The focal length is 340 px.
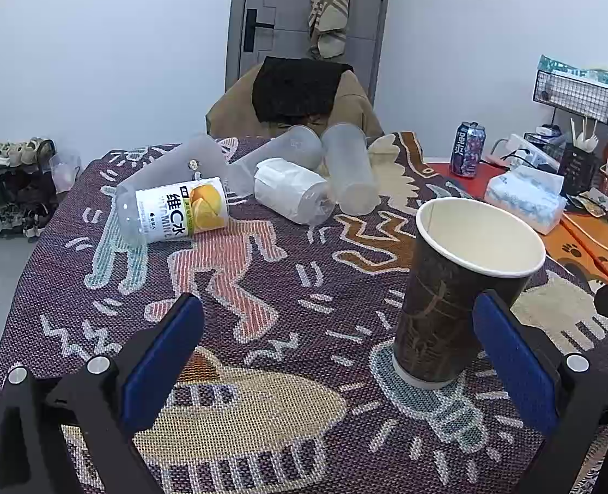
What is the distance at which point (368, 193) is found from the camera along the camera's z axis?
0.457 meters

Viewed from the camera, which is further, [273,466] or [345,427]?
[345,427]

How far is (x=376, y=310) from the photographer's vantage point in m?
0.319

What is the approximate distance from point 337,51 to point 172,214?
1.575 meters

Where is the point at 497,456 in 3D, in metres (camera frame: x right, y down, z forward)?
(0.136, 0.164, 0.184)

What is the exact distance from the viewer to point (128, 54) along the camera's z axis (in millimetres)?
1358

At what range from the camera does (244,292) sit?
1.083ft

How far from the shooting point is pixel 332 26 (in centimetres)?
143.0

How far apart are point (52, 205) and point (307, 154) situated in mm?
1712

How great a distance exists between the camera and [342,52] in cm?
155.1

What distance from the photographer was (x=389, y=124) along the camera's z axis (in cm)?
178.6

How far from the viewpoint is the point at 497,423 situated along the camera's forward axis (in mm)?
208

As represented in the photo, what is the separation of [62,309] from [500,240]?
0.387m

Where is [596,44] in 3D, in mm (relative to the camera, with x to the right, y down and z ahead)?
(854, -563, 556)

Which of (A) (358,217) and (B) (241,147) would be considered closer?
(A) (358,217)

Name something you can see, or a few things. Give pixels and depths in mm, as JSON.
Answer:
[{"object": "brown paper cup", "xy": [463, 287], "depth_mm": 169}, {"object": "orange-labelled bottle", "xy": [174, 214], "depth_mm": 357}, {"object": "patterned tablecloth", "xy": [250, 287], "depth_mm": 336}, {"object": "tissue pack", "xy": [528, 200], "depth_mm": 471}, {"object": "drink can", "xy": [468, 150], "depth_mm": 618}]

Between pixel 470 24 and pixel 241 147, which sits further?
pixel 470 24

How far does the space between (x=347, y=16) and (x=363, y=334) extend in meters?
1.708
